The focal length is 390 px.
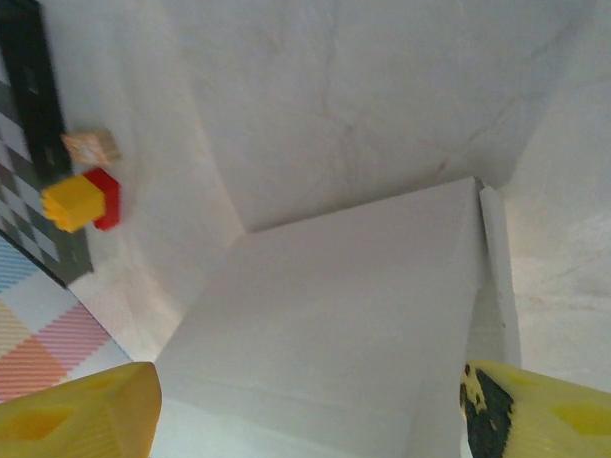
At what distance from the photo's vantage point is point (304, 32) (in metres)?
0.206

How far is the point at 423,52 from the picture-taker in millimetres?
181

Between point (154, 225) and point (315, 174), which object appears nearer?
point (315, 174)

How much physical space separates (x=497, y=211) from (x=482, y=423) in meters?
0.130

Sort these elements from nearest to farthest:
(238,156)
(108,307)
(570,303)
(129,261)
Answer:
(570,303)
(238,156)
(129,261)
(108,307)

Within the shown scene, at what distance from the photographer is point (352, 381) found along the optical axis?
0.446 feet

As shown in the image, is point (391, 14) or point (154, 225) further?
point (154, 225)

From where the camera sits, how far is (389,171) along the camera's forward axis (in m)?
0.223

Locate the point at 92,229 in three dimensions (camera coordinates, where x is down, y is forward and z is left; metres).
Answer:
(0.001, 0.478, 0.262)

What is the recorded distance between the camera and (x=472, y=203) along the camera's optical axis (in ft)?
0.596

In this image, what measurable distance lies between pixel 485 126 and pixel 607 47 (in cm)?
5.0

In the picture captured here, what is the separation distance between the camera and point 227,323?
21.7 cm

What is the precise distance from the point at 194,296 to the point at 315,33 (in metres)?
0.312

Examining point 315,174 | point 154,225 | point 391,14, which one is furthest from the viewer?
point 154,225

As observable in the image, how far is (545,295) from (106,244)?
18.17 inches

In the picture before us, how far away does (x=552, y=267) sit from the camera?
7.94 inches

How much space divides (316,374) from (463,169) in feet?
0.412

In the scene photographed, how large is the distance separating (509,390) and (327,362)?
8.4 centimetres

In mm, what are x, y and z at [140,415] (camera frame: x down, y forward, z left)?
(40, 83, 36)

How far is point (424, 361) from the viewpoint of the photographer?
0.417 feet

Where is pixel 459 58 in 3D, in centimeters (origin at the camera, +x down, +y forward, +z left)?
(-7.6, 17.5, -6.8)

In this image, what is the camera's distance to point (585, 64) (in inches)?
6.03

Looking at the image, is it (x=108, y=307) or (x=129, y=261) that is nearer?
(x=129, y=261)
